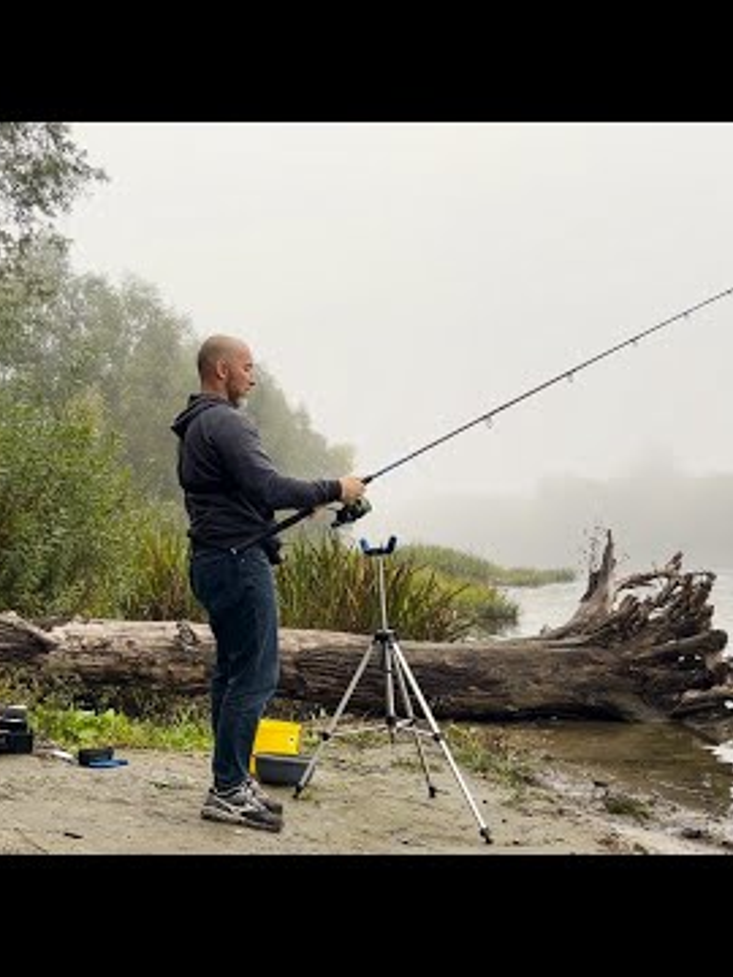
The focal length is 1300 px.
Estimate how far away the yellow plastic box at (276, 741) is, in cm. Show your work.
Edges: (298, 723), (253, 771)
True size: about 27.5 cm
Size in the image = sqrt((298 - 253)^2 + (771 - 723)^2) = 66 px
Distance from the camera = focal length * true size / size in the image = 1300 * 27.5 / 66 = 541.7 cm
